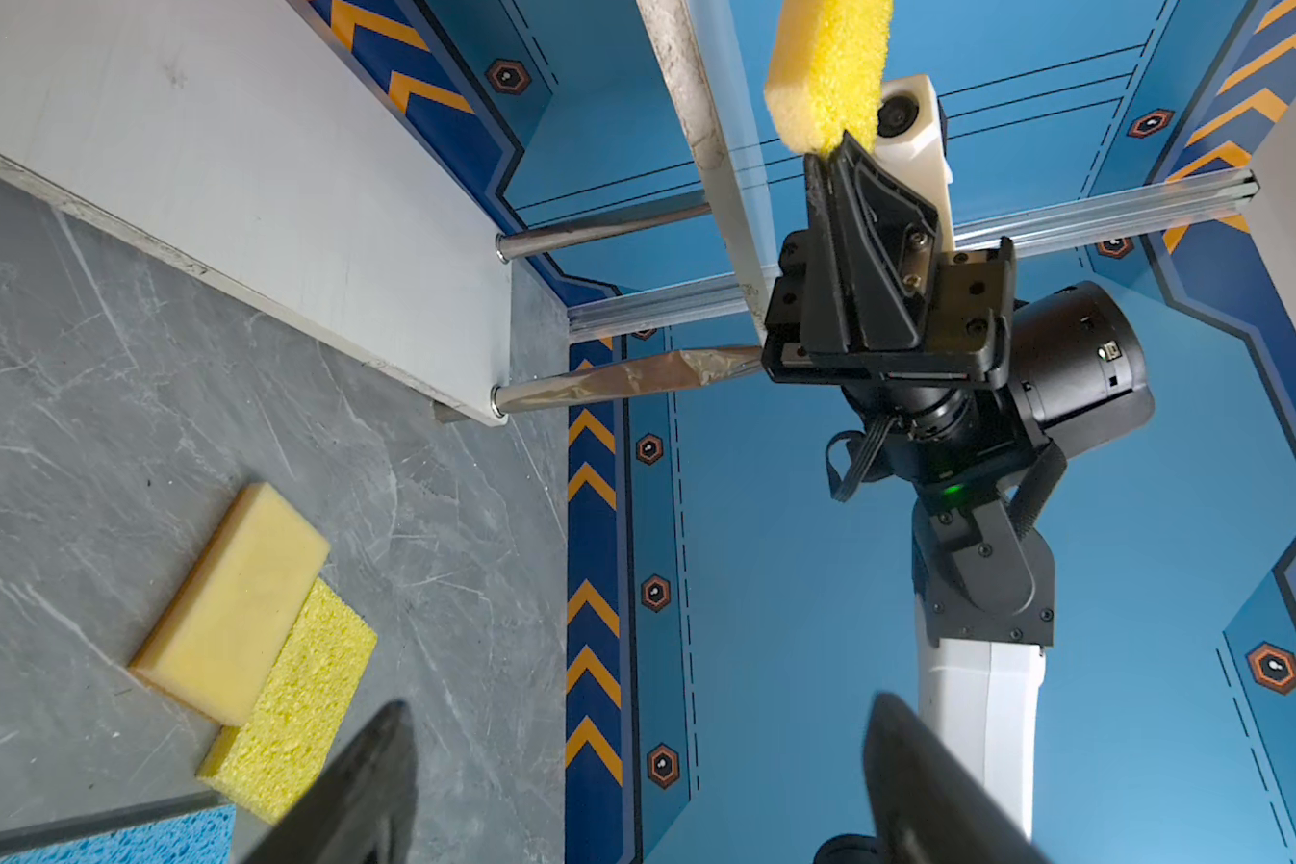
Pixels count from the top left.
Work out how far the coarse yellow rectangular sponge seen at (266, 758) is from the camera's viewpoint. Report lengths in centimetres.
Somewhere near 39.7 cm.
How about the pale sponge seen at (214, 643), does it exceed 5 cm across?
yes
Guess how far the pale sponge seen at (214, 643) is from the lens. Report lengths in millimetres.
370 mm, roughly.
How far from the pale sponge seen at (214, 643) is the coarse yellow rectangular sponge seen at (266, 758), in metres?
Roughly 0.083 m.
